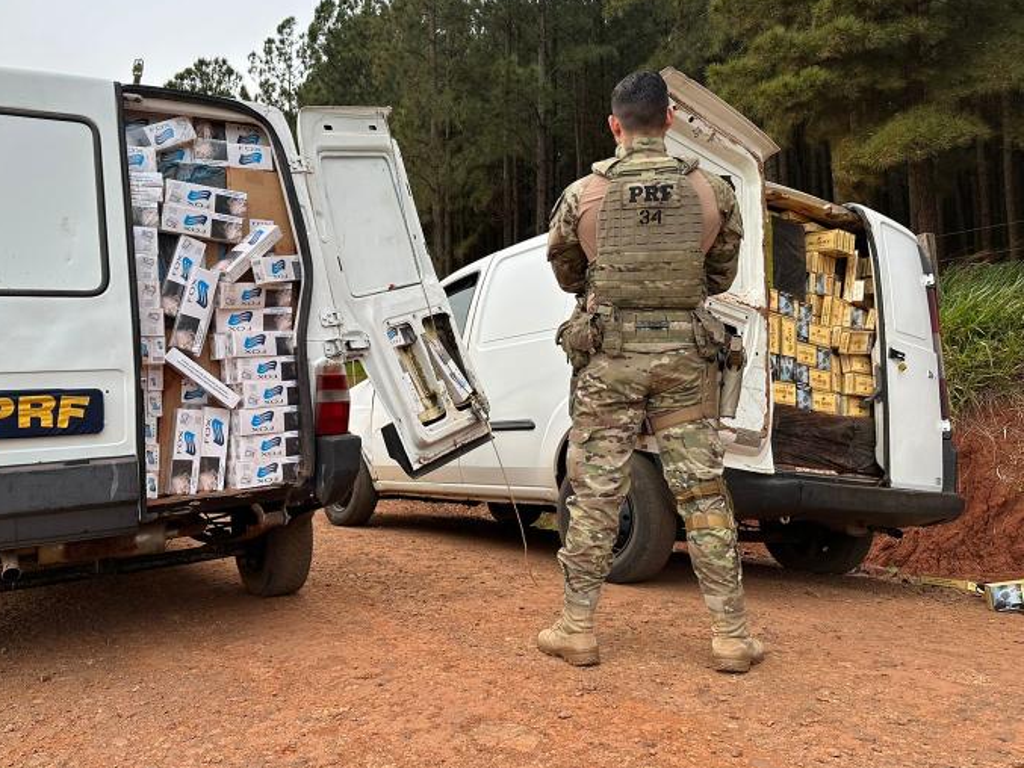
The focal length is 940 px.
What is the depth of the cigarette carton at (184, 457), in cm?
382.8
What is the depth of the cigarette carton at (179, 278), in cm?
383.2
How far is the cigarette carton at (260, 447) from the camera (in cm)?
393.8
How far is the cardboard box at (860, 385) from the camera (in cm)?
546.9
